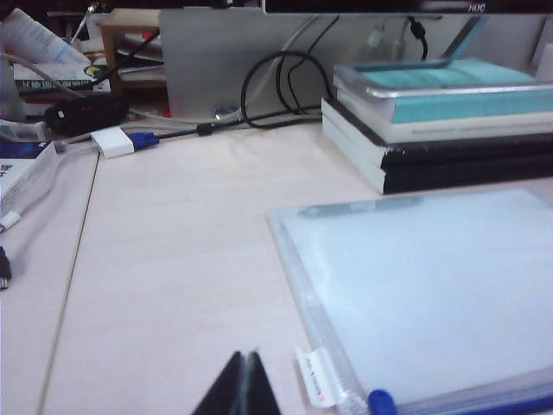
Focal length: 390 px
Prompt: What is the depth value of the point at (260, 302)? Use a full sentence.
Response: Along the camera's viewing axis, the point at (260, 302) is 30.5 cm out.

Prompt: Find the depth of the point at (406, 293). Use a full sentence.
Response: Measured from the camera, the point at (406, 293) is 32.0 cm away.

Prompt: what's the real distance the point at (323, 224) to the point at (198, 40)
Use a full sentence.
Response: From the point at (323, 224) to the point at (198, 40) it is 33.8 cm.

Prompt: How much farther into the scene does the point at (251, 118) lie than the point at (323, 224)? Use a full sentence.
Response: Along the optical axis, the point at (251, 118) is offset behind the point at (323, 224) by 22.0 cm.

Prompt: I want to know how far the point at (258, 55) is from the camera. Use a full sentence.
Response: Seen from the camera, the point at (258, 55) lies at a depth of 57.9 cm.

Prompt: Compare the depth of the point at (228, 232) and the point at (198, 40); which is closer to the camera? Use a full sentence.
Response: Of the two, the point at (228, 232) and the point at (198, 40), the one nearest the camera is the point at (228, 232).

